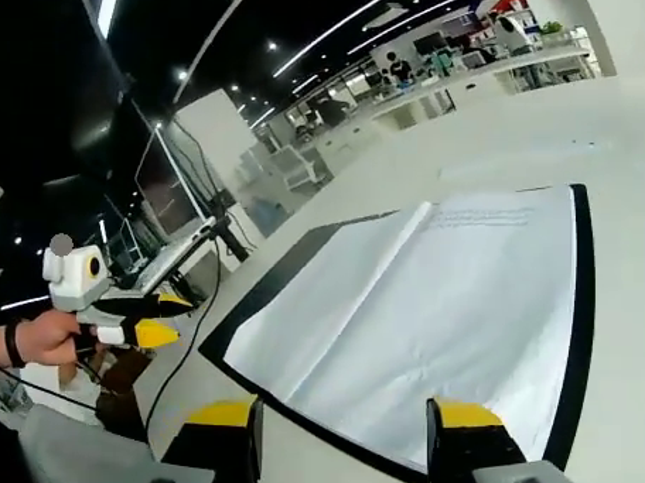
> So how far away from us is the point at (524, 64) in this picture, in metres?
About 1.535 metres.
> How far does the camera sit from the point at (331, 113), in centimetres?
About 467.4 centimetres.
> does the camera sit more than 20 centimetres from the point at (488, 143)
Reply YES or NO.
YES.
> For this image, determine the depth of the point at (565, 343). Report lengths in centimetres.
About 12.4 centimetres.
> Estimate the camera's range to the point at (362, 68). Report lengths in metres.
About 4.737 metres.
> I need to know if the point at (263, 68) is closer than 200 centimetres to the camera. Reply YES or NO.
NO.
